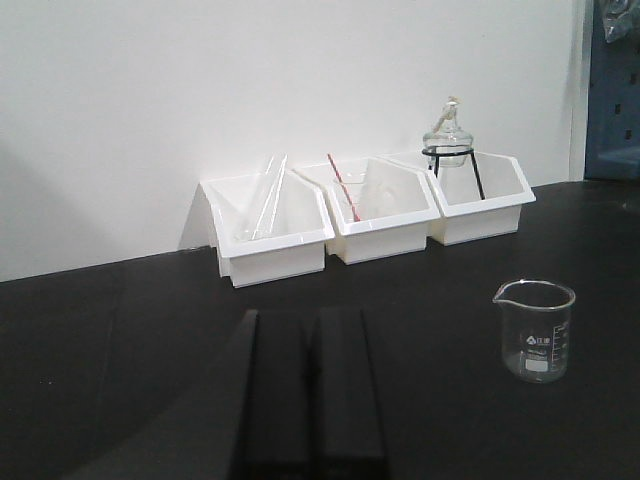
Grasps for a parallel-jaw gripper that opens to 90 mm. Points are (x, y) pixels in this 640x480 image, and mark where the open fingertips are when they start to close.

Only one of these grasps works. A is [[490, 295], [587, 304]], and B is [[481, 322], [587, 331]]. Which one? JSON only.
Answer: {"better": "B", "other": "misses"}

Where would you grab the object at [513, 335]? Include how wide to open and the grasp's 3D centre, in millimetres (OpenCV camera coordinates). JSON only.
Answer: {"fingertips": [[481, 316], [587, 329]], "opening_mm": 83, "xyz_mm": [193, 90, 428]}

